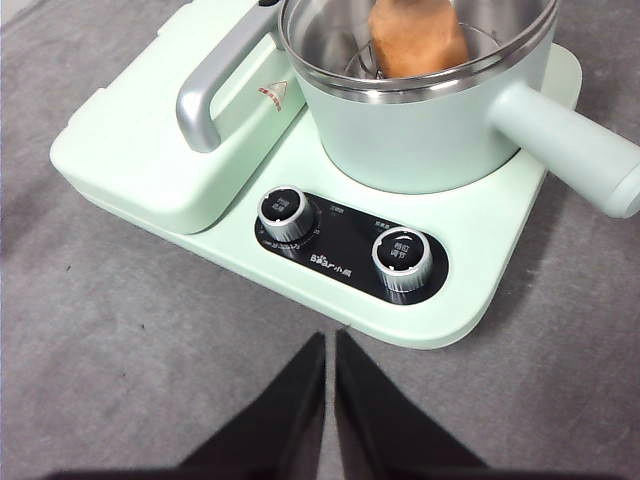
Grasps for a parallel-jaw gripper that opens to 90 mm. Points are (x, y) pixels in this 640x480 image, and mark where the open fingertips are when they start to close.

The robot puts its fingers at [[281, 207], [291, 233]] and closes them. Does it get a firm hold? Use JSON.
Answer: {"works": false, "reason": "too_narrow"}

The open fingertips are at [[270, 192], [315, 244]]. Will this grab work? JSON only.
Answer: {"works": true}

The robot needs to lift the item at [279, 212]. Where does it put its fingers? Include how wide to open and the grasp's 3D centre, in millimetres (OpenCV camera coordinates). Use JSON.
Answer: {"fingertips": [[276, 182], [314, 254]], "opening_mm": 71, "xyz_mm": [-23, -15, 304]}

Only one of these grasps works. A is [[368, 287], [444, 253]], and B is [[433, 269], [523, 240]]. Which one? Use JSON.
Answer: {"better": "A", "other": "finger_hits_object"}

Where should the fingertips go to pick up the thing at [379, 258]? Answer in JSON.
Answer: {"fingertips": [[358, 272], [449, 256]]}

